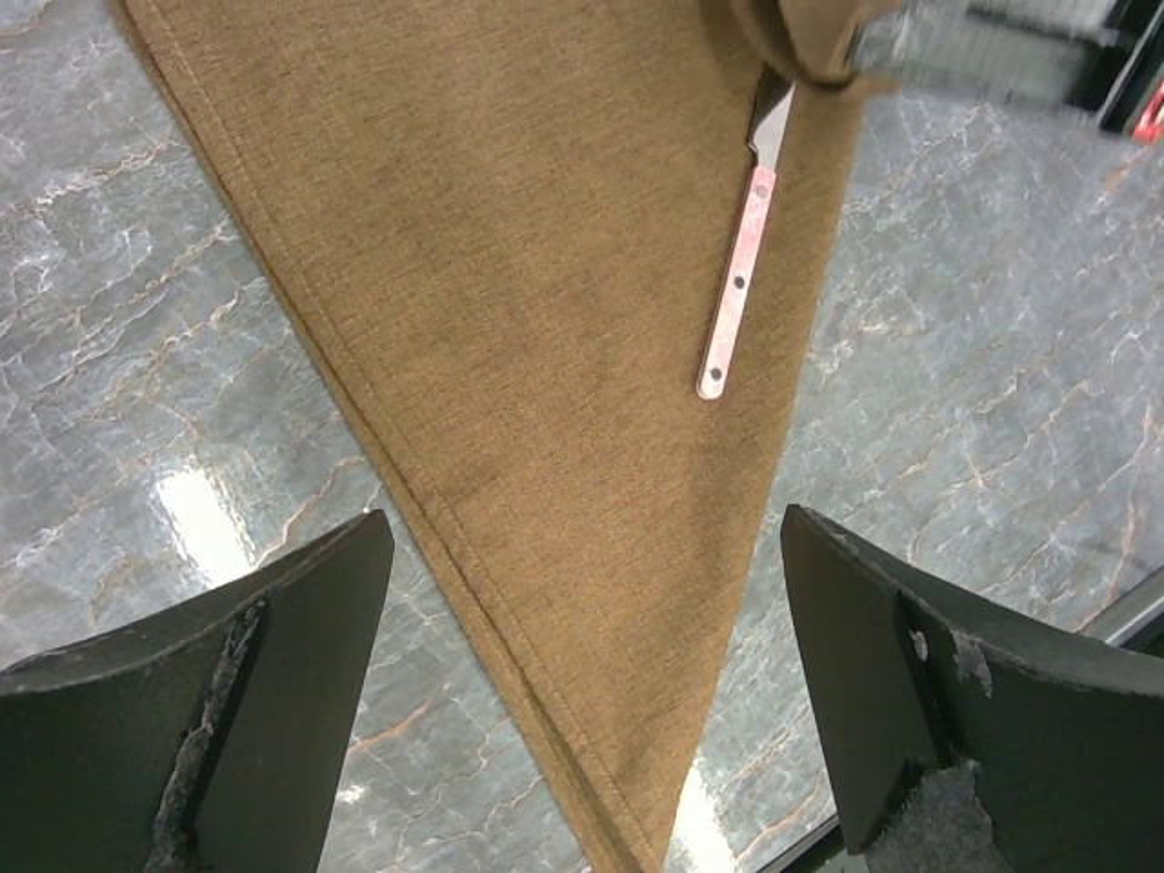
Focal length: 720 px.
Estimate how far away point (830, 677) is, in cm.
12.1
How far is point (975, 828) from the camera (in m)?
0.076
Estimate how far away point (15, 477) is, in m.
0.249
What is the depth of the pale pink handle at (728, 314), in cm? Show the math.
Actual size: about 11.7 cm
Endpoints: (706, 399), (767, 167)
Size in pixels = sqrt((767 - 706)^2 + (399 - 167)^2) = 240 px
Depth = focal length * actual size / size in pixels = 720 * 11.7 / 240 = 35.1 cm
